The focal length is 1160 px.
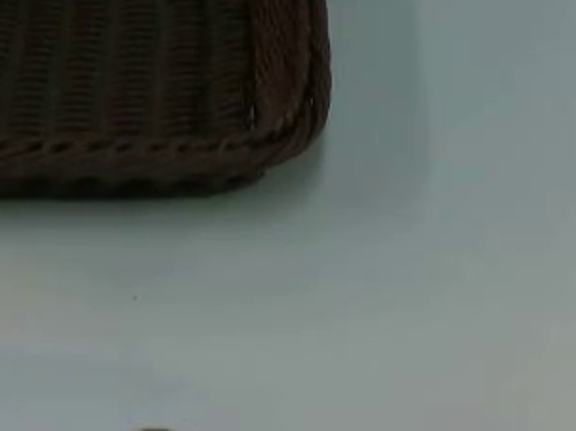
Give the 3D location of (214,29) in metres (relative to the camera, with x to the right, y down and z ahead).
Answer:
(-0.036, -0.091, 0.564)

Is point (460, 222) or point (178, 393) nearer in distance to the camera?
point (178, 393)

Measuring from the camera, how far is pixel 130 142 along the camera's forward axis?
45.0cm

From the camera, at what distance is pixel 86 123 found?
52.5 cm

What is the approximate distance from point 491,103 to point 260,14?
117 mm

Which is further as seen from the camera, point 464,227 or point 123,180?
point 464,227

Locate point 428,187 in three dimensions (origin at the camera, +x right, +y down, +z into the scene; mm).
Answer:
(62, -12, 514)

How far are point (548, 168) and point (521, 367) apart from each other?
0.344 feet

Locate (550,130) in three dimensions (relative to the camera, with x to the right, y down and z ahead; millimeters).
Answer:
(119, -39, 534)

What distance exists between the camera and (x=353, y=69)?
56.1 centimetres

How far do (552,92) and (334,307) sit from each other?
161mm

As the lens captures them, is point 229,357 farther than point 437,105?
No

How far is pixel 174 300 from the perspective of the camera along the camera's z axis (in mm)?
476

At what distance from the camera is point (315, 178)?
0.517 metres

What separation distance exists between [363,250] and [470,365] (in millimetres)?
68

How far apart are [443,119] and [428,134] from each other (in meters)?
0.012

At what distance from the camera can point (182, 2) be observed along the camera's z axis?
57.7 centimetres

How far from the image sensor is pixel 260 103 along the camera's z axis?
520mm

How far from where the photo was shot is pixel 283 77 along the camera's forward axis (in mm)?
499

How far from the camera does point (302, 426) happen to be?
17.28 inches

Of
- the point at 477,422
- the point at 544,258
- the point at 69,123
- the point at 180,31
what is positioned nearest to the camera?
the point at 477,422

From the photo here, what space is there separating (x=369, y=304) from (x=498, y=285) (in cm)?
5.4

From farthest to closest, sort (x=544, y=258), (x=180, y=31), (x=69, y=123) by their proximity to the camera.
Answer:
1. (x=180, y=31)
2. (x=69, y=123)
3. (x=544, y=258)
